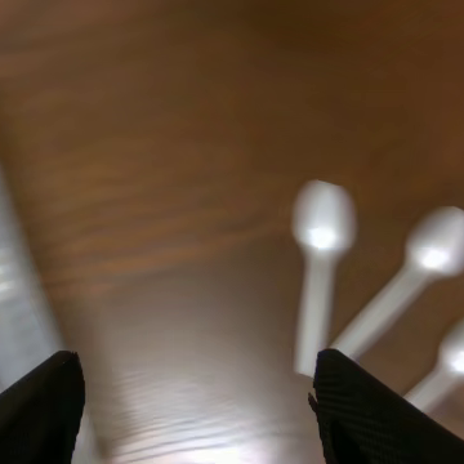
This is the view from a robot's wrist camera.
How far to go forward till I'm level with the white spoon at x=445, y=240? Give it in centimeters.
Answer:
24.8 centimeters
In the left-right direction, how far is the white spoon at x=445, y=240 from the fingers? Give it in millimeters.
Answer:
right 215 millimeters
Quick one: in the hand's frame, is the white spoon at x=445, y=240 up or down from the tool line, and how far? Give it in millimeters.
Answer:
down 83 millimeters
